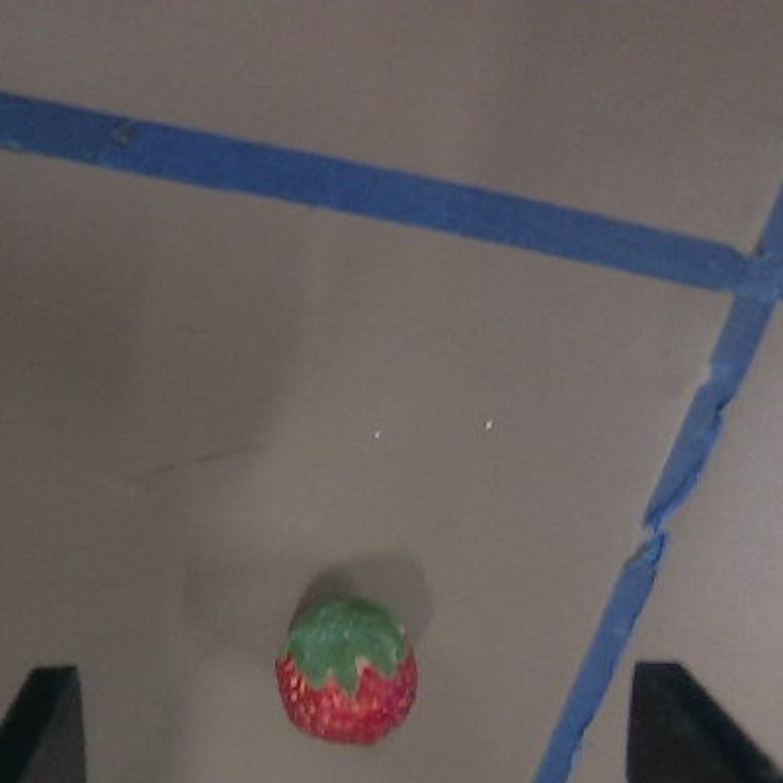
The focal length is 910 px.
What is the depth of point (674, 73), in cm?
17.8
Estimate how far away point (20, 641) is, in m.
0.215
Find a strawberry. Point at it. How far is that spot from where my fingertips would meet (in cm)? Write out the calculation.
Where the fingertips would meet: pixel (353, 687), depth: about 15.9 cm
Strawberry: pixel (346, 672), depth: about 19.6 cm
Forward = object depth - fingertip depth = 19.6 - 15.9 = 3.7 cm
Right of the fingertips: about 0.1 cm
Down from the fingertips: about 0.6 cm
Distance = sqrt(forward^2 + right^2 + down^2) = sqrt(3.7^2 + 0.1^2 + 0.6^2) = 3.7 cm
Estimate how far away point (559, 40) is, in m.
0.173
